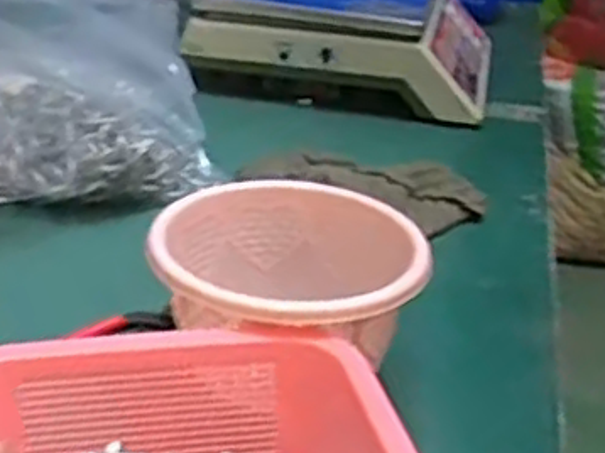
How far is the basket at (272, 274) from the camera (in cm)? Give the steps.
Opposite edges: (149, 229), (427, 285)
Real span ≈ 15.7 cm
Apparent span = √((427 - 149)² + (285 - 229)²) = 284 px
Focal length ≈ 980 px
Depth = focal length · real span / apparent span = 980 · 15.7 / 284 = 54.2 cm
